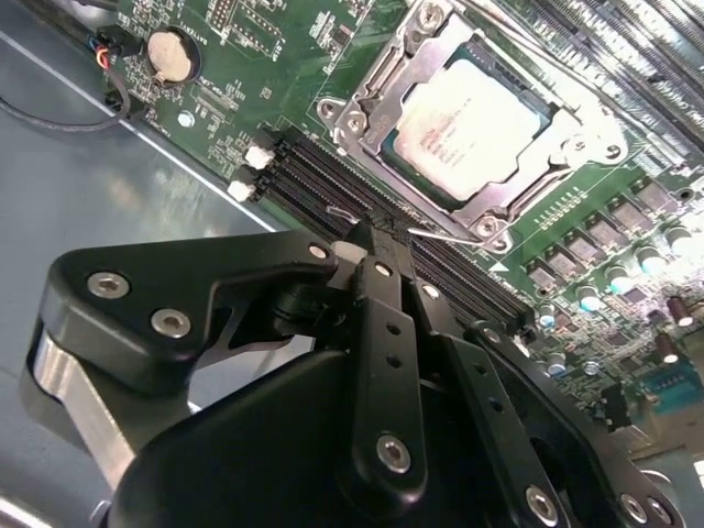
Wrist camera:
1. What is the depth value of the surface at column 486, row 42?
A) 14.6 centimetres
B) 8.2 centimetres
A
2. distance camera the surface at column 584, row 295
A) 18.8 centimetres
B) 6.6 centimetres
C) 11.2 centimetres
A
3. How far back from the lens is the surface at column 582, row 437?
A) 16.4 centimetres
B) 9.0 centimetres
B
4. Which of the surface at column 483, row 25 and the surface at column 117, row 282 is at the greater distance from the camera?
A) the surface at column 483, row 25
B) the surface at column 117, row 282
A
